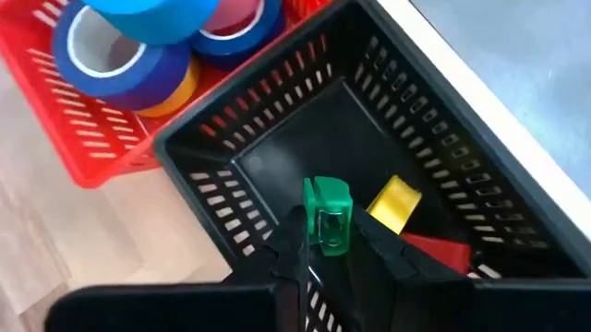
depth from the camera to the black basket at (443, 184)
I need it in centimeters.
That's 15.6cm.
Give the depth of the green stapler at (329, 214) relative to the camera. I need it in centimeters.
I'd say 9.0cm.
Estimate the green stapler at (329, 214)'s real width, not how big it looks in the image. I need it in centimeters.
My estimate is 1.4cm.
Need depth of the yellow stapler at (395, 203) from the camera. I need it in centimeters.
It's 14.8cm away.
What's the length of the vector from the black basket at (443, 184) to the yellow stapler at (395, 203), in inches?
I get 1.2in.
